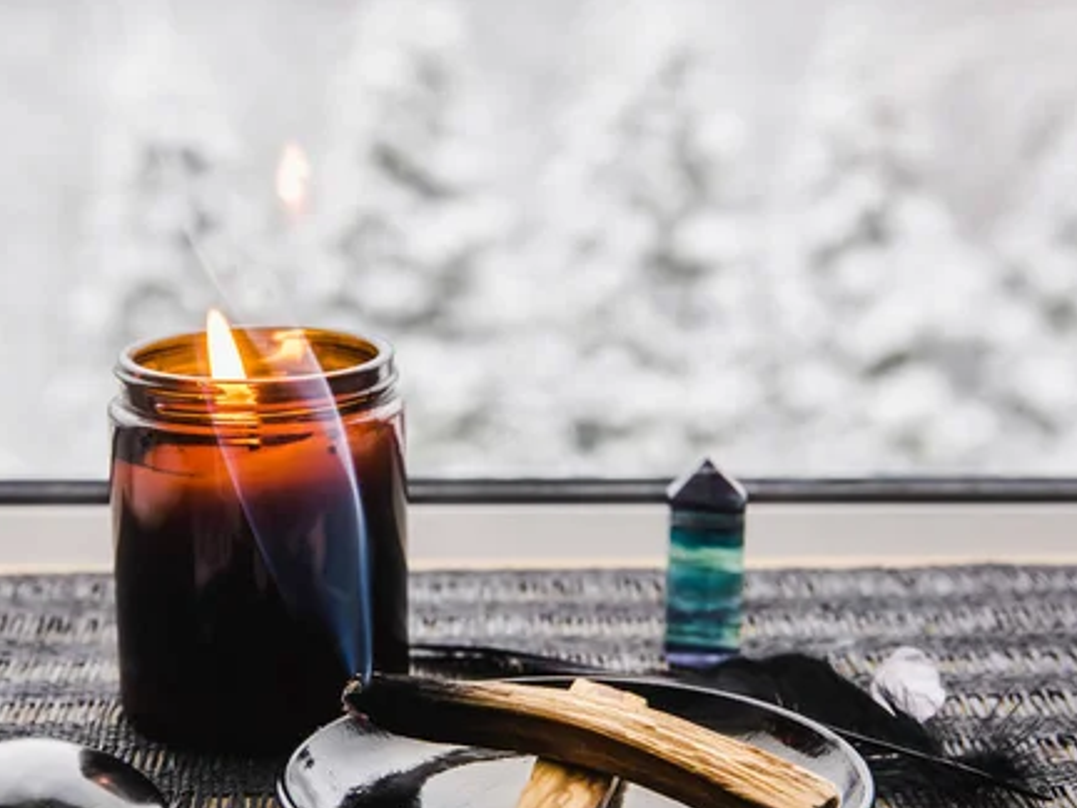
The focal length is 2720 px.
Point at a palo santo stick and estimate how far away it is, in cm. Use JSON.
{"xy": [609, 749], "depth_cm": 59.6}
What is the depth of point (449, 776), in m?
0.625
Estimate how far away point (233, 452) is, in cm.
65.1
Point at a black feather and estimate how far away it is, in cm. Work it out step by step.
Position in the image: (776, 689)
Edge pixels: (417, 644), (1025, 754)
Size in the image = √((1025 - 417)² + (754 - 644)²) = 618 px
True size ≈ 15.6 cm
Distance = focal length × true size / size in the image = 2720 × 15.6 / 618 = 68.7 cm
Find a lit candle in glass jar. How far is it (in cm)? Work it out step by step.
Position in the image: (255, 532)
Edge pixels: (240, 746), (275, 327)
Size in the image = √((275 - 240)² + (746 - 327)²) = 420 px
True size ≈ 10.2 cm
Distance = focal length × true size / size in the image = 2720 × 10.2 / 420 = 66.1 cm
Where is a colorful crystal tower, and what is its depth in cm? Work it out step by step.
Position in the image: (704, 567)
Edge pixels: (701, 667), (709, 460)
Size in the image = √((709 - 701)² + (667 - 460)²) = 207 px
True size ≈ 5.5 cm
Distance = focal length × true size / size in the image = 2720 × 5.5 / 207 = 72.3 cm
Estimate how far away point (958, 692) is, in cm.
70.9
